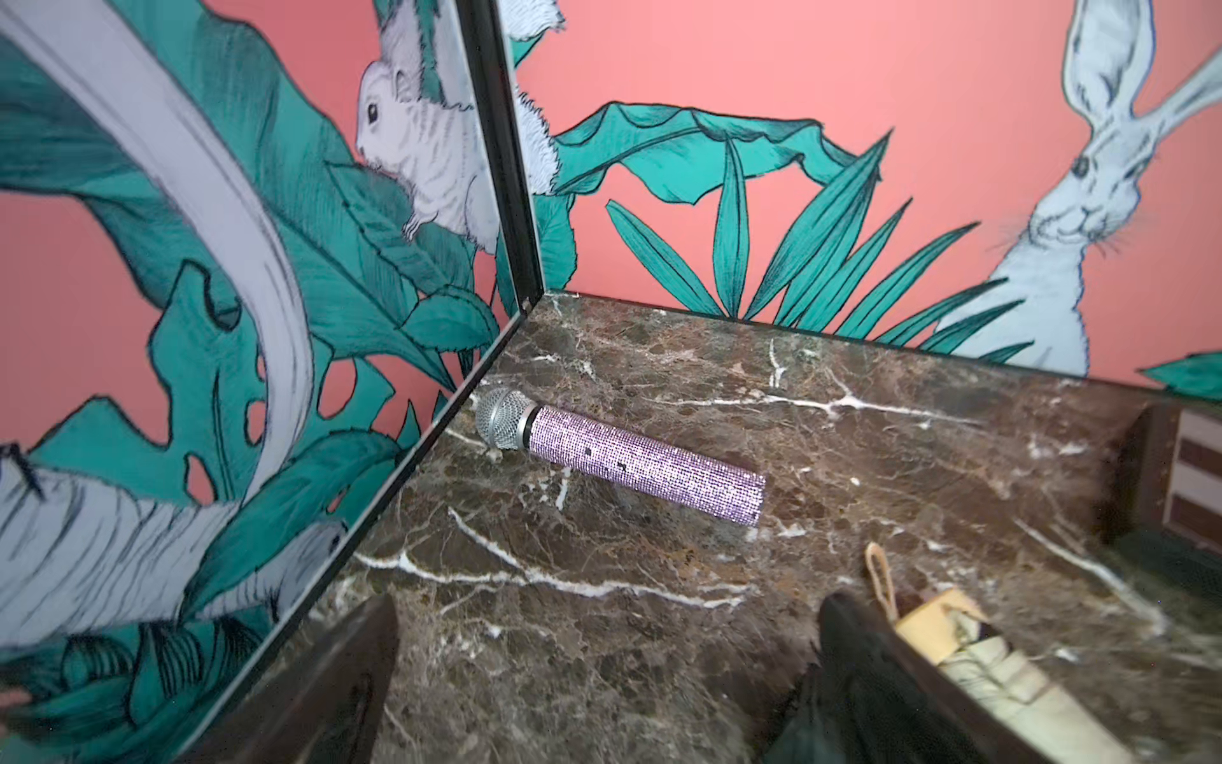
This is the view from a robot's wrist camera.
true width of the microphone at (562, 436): 3.8 centimeters
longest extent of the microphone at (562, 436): 23.2 centimeters
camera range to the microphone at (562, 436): 34.0 centimeters
